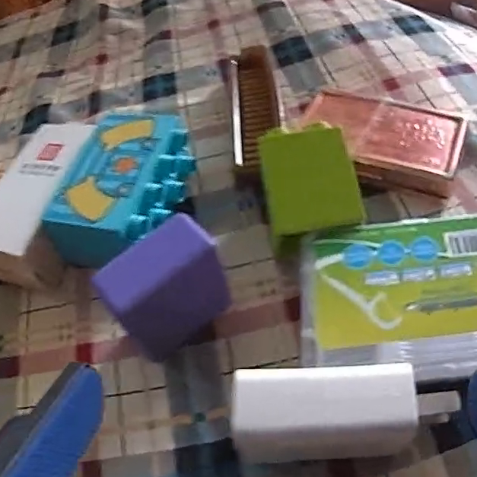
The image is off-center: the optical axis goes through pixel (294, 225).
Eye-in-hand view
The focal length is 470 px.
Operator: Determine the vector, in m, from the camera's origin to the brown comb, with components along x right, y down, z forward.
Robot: (-0.013, -0.059, 0.216)
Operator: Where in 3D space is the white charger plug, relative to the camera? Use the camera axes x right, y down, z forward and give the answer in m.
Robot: (0.010, 0.043, 0.108)
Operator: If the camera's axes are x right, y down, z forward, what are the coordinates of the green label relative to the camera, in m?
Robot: (0.042, 0.018, 0.135)
